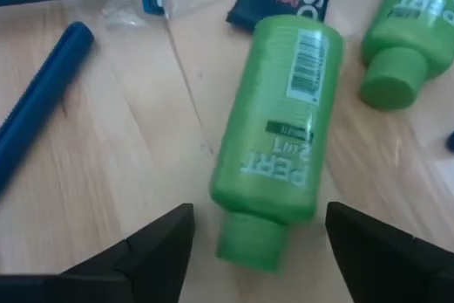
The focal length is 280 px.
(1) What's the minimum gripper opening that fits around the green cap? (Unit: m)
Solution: 0.021 m
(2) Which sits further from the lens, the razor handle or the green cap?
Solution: The razor handle
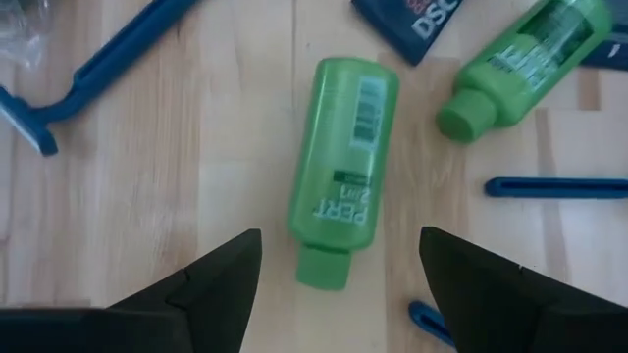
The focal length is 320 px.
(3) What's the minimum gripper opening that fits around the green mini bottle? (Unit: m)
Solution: 0.036 m
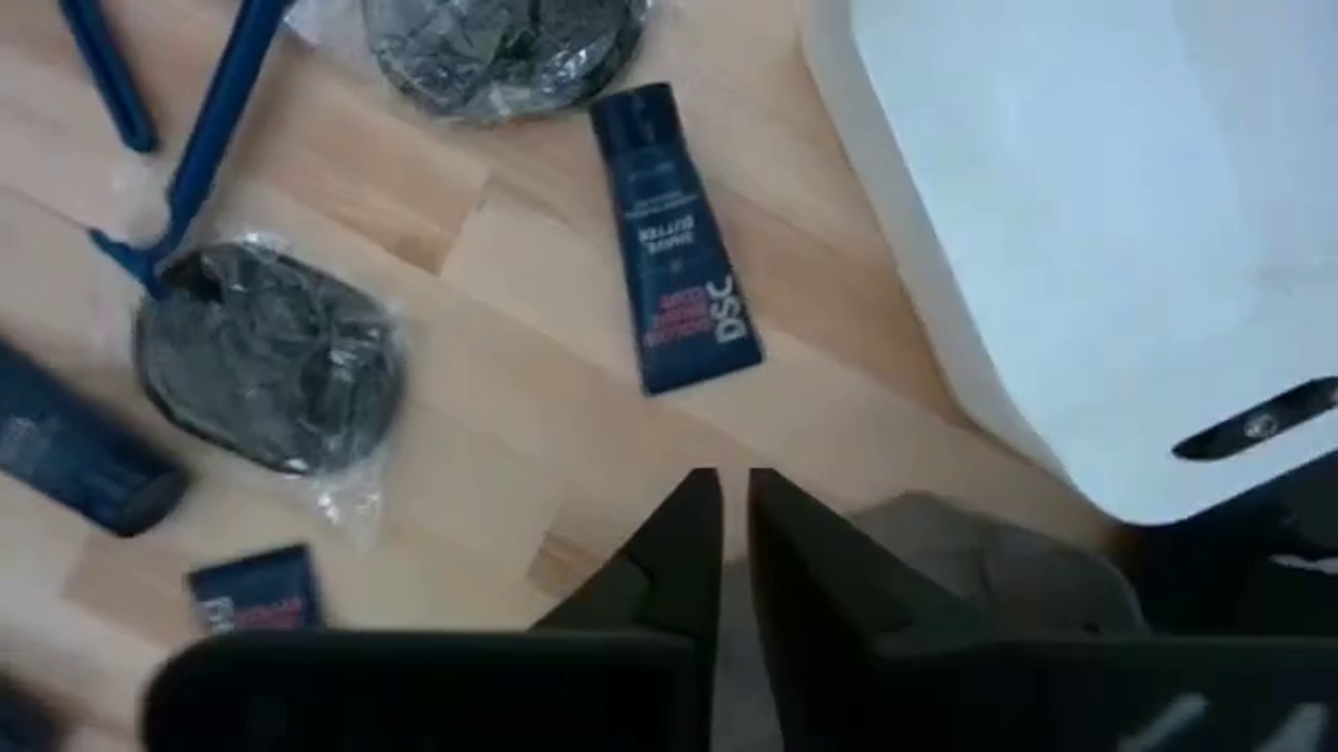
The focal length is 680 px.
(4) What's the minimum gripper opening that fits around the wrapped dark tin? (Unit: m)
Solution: 0.094 m
